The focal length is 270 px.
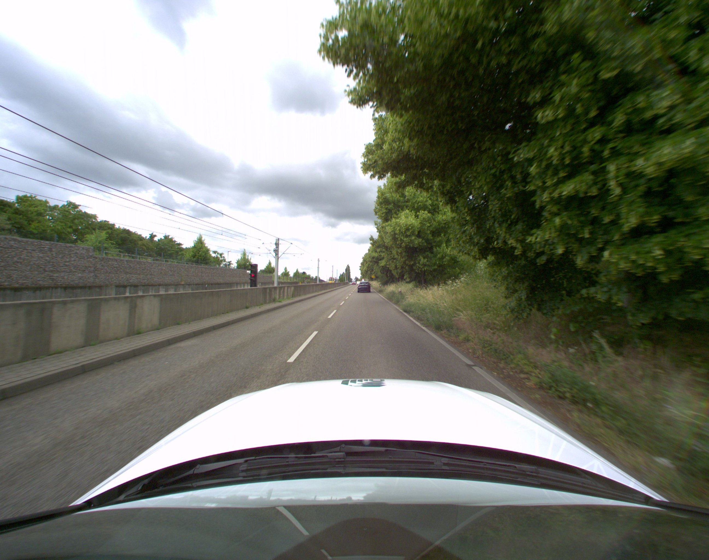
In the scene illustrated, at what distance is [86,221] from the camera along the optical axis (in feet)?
135

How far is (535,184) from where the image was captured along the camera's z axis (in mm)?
3511

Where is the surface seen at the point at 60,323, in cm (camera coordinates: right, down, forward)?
(-578, 87, 512)

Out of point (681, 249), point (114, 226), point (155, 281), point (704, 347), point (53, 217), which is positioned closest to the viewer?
point (681, 249)

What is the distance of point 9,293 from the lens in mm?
11078

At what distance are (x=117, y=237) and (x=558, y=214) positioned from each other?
2544 inches

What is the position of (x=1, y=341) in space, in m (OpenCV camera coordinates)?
(-5.80, 1.01, 4.30)

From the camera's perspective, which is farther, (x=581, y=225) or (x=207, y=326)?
(x=207, y=326)

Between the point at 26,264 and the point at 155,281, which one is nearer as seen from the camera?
the point at 26,264

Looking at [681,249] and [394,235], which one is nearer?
[681,249]

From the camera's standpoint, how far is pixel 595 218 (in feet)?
10.9

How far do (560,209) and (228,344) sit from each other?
7.20 m

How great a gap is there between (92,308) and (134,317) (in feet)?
3.69

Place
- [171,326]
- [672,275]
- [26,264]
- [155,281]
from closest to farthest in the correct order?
[672,275]
[171,326]
[26,264]
[155,281]

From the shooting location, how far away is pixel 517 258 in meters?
6.49

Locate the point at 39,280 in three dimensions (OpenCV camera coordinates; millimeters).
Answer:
(-15194, 112, 12610)

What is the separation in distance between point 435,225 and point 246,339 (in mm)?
13262

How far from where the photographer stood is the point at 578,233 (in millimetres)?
3382

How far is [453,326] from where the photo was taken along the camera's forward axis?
25.2 ft

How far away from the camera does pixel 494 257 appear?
6743 millimetres

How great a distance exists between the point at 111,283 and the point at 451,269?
68.3 feet

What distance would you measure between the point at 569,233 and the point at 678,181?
117cm

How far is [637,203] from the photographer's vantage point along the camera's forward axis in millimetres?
2817
